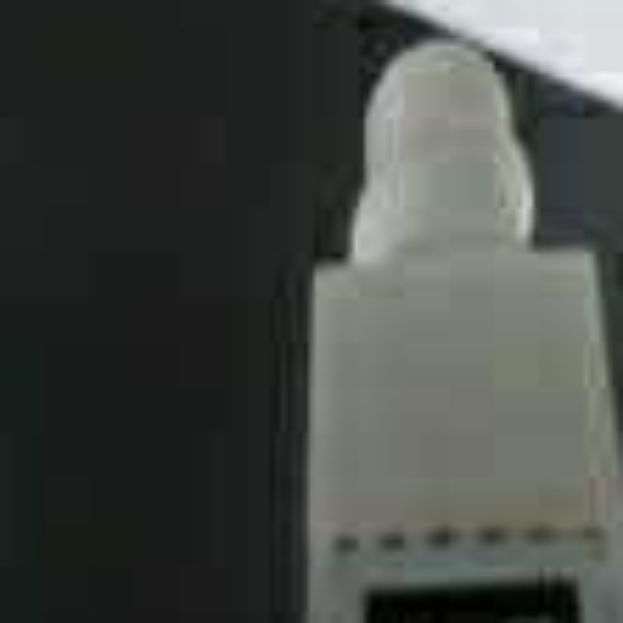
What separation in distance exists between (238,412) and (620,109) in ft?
0.417

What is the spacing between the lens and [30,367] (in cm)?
27.9

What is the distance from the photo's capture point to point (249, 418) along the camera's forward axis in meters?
0.280

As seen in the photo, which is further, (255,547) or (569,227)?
(255,547)

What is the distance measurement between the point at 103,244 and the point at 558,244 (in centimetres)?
12.6

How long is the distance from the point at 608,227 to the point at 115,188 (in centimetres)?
13.3

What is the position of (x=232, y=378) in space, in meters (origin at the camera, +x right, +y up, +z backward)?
(-0.024, -0.011, -0.272)

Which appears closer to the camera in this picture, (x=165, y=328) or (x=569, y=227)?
(x=569, y=227)

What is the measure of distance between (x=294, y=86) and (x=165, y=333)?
0.068m

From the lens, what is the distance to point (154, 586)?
0.324 m

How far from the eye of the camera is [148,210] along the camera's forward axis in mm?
246

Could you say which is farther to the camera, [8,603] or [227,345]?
[8,603]

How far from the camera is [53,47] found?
0.743 feet

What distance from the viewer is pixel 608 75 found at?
0.176m

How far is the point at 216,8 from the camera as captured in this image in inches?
8.51

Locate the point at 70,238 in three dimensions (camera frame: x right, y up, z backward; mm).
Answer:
(-66, 11, -254)

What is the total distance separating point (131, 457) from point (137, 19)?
10.0 cm

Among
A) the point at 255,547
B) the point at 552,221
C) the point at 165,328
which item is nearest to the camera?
the point at 552,221

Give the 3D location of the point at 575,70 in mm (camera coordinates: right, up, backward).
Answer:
(54, 28, -176)

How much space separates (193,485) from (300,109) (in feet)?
0.328

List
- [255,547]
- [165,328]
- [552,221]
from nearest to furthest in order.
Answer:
[552,221] < [165,328] < [255,547]

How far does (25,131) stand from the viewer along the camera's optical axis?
23.9 centimetres

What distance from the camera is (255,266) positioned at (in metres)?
0.251
